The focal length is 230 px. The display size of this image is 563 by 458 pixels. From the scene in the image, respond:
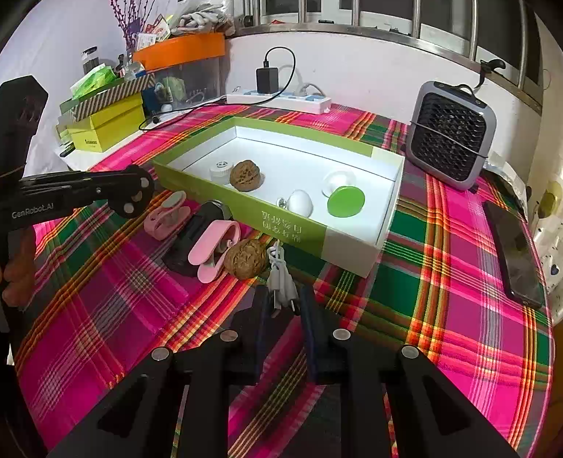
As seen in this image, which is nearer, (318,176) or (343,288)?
(343,288)

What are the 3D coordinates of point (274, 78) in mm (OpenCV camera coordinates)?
(-16, -350, 439)

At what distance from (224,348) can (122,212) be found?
0.156 metres

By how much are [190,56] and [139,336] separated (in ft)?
1.931

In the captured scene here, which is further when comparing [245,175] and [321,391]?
[245,175]

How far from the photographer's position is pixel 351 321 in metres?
0.129

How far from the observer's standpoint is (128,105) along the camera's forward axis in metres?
0.367

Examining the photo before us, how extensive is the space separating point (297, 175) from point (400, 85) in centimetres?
38.2

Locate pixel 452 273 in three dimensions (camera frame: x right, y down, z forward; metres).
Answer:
(0.145, 0.037, 0.148)

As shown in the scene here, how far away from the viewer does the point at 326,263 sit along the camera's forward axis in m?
0.160

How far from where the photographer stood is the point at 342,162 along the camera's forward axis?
0.834 feet

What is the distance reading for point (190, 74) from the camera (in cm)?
45.7

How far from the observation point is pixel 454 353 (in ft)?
0.337

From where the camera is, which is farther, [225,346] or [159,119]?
[159,119]

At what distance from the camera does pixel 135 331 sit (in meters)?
0.120

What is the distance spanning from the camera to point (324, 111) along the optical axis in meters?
0.423

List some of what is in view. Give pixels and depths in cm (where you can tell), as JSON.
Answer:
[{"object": "loose walnut", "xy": [245, 259], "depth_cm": 14.2}, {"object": "white cable", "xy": [280, 283]}]

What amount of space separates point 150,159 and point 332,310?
0.328 metres
